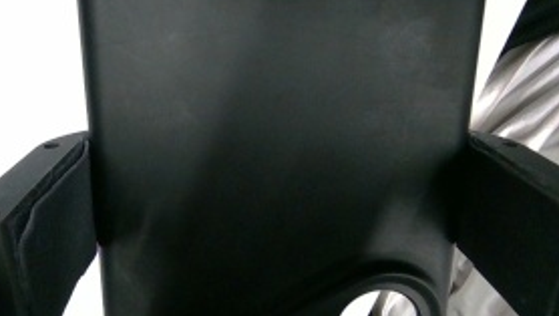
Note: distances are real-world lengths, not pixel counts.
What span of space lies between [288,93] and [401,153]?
2.5 centimetres

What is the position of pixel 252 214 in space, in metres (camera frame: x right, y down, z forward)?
(-0.005, 0.011, 0.084)

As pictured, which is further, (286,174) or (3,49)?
(3,49)

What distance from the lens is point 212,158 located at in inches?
3.13

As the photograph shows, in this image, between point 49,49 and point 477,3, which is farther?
point 49,49

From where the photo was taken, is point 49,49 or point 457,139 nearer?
point 457,139

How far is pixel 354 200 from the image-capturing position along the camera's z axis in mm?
86

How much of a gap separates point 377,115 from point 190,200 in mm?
38

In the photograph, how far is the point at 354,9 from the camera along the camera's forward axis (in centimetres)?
7.6

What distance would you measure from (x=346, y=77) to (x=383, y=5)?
1.4 centimetres

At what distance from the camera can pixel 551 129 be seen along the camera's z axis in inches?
10.65

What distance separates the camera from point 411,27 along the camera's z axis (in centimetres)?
7.9

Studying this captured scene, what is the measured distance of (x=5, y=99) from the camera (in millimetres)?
157

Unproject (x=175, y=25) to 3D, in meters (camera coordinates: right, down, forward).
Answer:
(-0.018, -0.022, 0.072)

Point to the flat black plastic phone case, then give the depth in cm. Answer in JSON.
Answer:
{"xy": [274, 143], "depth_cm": 8.1}

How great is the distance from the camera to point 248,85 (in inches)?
3.02

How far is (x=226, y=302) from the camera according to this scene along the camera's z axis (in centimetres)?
8.9

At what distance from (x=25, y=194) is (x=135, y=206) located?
2.1 cm
